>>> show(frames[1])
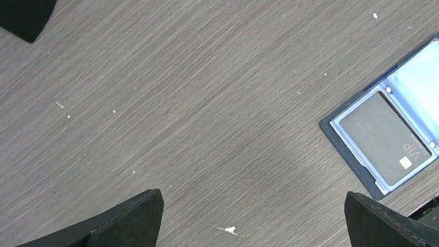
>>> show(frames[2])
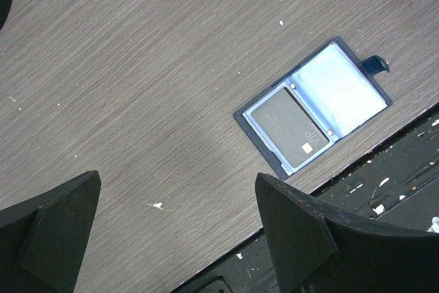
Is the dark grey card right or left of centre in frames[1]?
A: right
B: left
A
